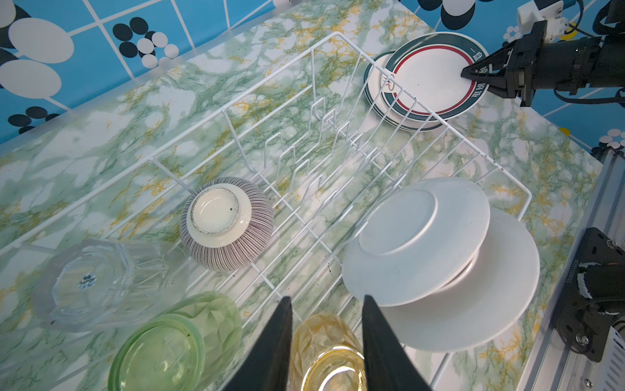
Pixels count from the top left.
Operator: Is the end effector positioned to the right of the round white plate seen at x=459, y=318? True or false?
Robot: False.
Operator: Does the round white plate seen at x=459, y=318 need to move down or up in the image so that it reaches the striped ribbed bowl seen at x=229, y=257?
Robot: Up.
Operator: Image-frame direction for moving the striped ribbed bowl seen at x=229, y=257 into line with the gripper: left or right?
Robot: Right.
